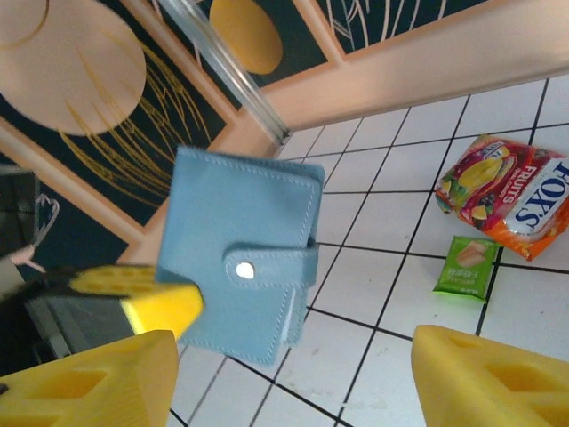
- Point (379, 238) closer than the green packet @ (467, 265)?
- no
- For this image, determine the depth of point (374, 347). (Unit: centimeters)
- about 37 cm
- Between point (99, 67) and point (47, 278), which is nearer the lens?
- point (47, 278)
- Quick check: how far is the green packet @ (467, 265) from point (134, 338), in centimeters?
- about 35 cm
